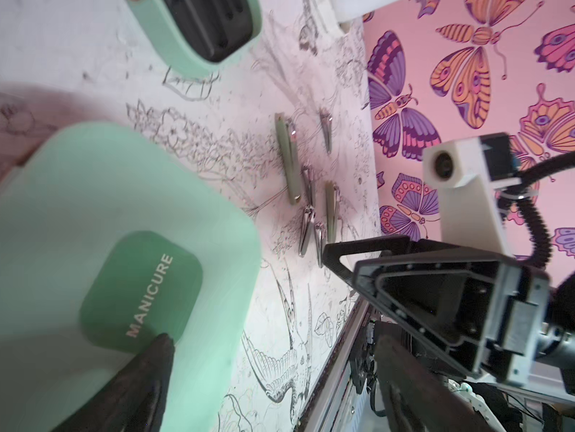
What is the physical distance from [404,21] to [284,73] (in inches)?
20.80

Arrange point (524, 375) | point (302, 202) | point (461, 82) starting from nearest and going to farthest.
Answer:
point (524, 375) < point (302, 202) < point (461, 82)

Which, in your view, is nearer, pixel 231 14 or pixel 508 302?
pixel 508 302

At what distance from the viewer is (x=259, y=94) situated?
21.8 centimetres

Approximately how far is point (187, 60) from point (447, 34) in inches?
26.08

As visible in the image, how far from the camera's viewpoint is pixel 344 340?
0.38 metres

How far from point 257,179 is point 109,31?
0.13m

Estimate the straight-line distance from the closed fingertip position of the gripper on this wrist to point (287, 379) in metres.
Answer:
0.18

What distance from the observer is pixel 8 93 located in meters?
0.08

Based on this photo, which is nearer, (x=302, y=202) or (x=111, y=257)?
(x=111, y=257)

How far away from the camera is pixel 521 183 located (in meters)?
0.19

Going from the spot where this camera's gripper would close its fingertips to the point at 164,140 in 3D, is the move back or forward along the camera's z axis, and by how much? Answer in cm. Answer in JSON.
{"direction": "forward", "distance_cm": 4.1}

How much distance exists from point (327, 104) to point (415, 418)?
0.36 m

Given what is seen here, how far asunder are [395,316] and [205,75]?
0.19 m

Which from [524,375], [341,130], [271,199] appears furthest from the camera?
[341,130]

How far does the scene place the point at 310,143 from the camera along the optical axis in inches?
12.06

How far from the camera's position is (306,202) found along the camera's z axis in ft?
0.95

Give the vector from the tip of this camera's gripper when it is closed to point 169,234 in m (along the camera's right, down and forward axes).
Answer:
(-0.048, -0.041, 0.008)

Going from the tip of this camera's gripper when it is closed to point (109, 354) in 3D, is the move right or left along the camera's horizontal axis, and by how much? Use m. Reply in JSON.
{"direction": "left", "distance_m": 0.058}

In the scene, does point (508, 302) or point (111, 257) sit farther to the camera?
point (508, 302)

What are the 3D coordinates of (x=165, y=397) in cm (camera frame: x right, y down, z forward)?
(-4.5, 6.2, 8.7)

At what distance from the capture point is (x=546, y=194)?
0.52 metres

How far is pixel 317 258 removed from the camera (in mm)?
310

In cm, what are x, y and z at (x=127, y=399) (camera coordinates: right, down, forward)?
(-4.4, 4.7, 6.5)

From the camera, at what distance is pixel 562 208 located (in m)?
0.51

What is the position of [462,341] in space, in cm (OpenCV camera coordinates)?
(10.5, 7.0, 15.1)

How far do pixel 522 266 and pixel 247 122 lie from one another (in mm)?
208
